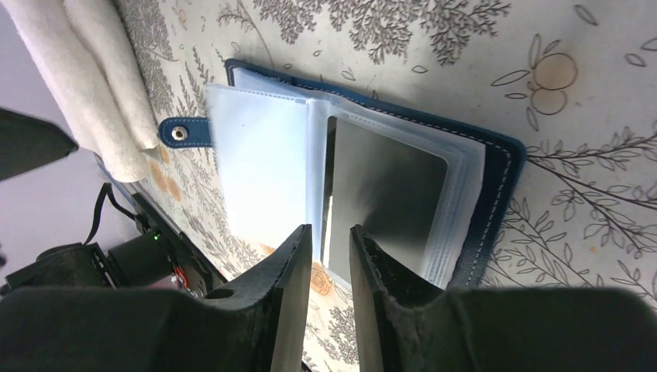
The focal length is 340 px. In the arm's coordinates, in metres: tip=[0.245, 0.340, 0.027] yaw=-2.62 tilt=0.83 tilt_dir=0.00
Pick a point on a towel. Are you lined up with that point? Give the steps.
Towel: at (71, 31)
Where the gripper would land, going straight down: (345, 221)
Error right in the picture ≈ -0.266 m
Error up in the picture ≈ 0.073 m
Picture right, in the arm's axes = (cos(yaw), sin(yaw)) = (cos(-2.62), sin(-2.62)) = (-0.867, -0.498)
Picture up, in the arm's axes = (-sin(yaw), cos(yaw)) = (0.498, -0.867)
Move = error right × picture right + error up × picture up = -0.266 × (-0.867, -0.498) + 0.073 × (0.498, -0.867) = (0.267, 0.069) m
New position = tip + move = (0.245, 0.340) + (0.267, 0.069) = (0.512, 0.409) m
Distance to move = √(0.267² + 0.069²) = 0.276 m
Lined up (within 0.02 m)? 0.276 ≥ 0.02, so no
